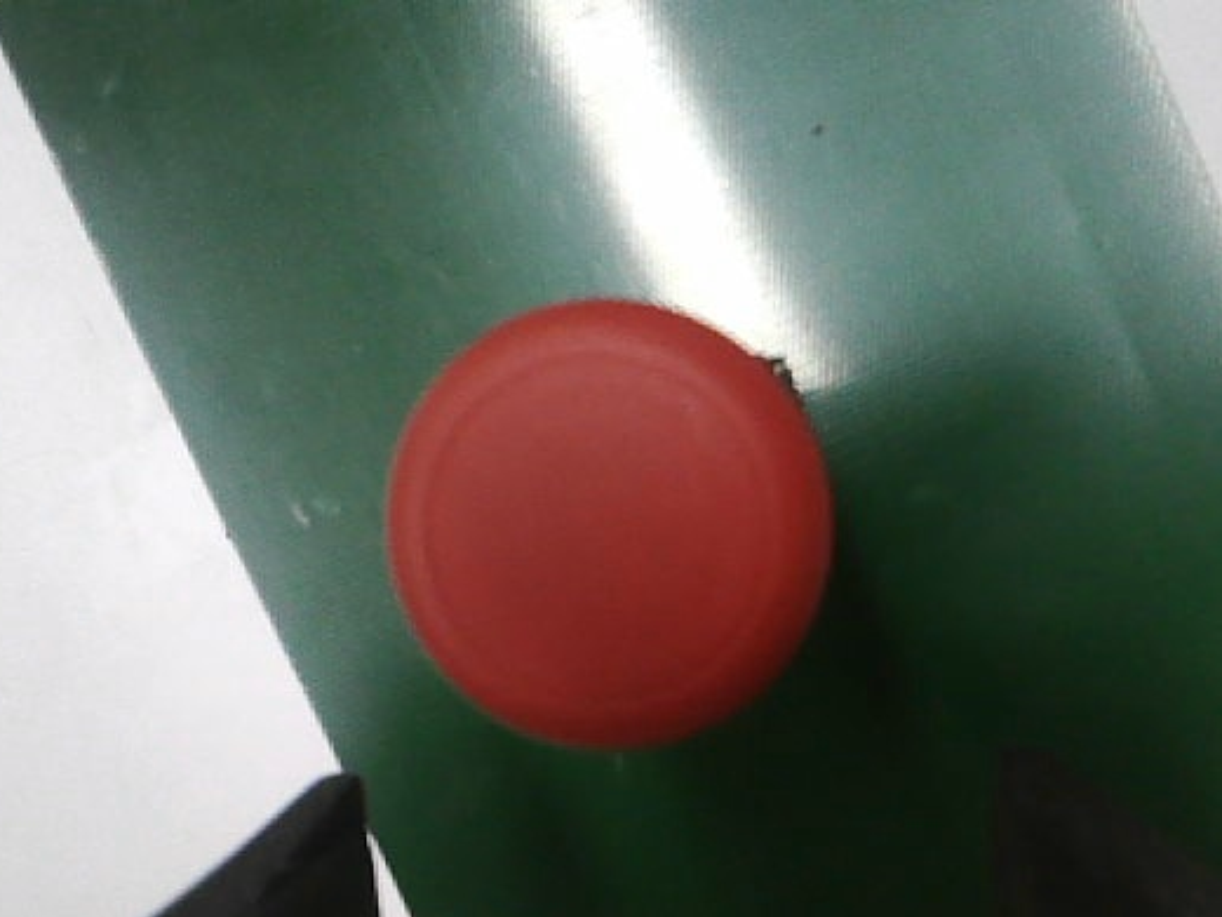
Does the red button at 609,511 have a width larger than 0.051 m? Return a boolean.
False
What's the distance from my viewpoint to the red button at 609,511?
About 3.8 in.
